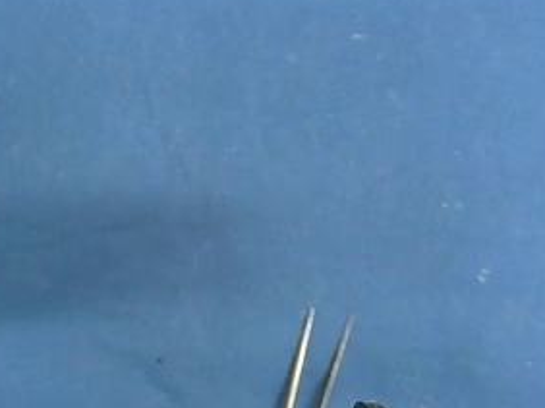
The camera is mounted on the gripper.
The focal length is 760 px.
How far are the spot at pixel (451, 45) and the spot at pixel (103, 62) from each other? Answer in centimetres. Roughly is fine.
I get 10 cm.
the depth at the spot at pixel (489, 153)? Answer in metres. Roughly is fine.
0.23 m from the camera.
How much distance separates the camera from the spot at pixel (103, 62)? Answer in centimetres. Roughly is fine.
Somewhere near 20 cm.
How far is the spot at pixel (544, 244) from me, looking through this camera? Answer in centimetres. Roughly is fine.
Roughly 24 cm from the viewpoint.
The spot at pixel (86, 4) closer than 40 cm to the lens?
Yes.
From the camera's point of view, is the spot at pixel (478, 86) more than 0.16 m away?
Yes.
